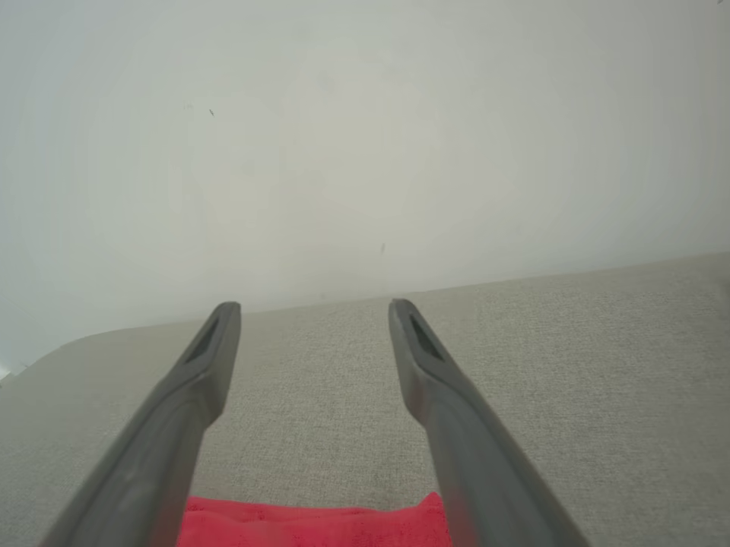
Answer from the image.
> Point (669,115) or point (268,239), which one's closer?
point (669,115)
> What's the range from the camera to point (471,141)?
~48.4 cm
> So how far away from us is point (4,437) in this picture?
~35.4 cm
> Let me know the depth of point (644,409).
~22.3 cm
> Distance from point (84,403) to point (644,409)?
~49.2 cm
> What distance is point (84,403) from the camera at?
~36.7 cm
> How much distance separates the camera from point (373,308)?
~41.3 cm
